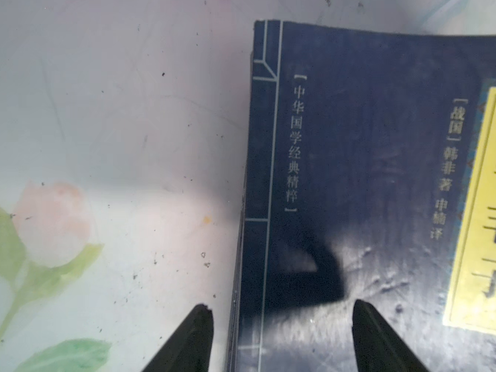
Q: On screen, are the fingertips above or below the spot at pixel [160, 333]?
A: above
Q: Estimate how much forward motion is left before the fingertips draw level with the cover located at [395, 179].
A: around 27 mm
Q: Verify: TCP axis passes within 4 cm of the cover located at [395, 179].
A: nope
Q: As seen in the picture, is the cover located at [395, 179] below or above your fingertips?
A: above
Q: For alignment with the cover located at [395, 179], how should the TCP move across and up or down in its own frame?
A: right by 47 mm; up by 37 mm
